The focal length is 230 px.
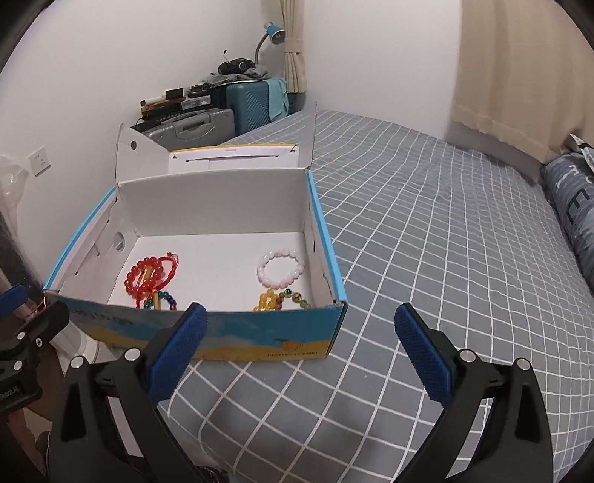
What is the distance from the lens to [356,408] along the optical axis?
0.190 m

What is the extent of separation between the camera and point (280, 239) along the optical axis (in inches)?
15.36

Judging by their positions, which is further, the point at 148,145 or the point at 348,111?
the point at 348,111

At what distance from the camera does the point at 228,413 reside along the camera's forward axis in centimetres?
18.3

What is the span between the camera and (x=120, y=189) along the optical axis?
311mm

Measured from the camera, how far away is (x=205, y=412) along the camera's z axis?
18.1 cm

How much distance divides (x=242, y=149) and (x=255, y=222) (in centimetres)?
25.6

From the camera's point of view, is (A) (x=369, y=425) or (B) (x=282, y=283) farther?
(B) (x=282, y=283)

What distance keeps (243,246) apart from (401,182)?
518mm

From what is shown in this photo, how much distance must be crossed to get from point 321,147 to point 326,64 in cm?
66.7

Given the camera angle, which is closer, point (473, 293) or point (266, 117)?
point (473, 293)

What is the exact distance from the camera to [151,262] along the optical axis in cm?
31.5

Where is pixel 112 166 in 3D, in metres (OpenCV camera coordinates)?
(-0.806, -0.322, 0.737)

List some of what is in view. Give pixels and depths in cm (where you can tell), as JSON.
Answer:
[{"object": "white bead bracelet", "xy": [280, 268]}, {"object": "grey checked bed", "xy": [429, 241], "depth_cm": 41.1}, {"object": "open cardboard box", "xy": [260, 336], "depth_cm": 18.6}]

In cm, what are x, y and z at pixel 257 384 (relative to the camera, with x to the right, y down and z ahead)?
(-4.3, 15.3, 21.3)

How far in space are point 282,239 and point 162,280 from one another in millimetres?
208

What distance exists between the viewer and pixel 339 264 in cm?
35.2

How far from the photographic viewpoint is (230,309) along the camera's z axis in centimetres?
28.4
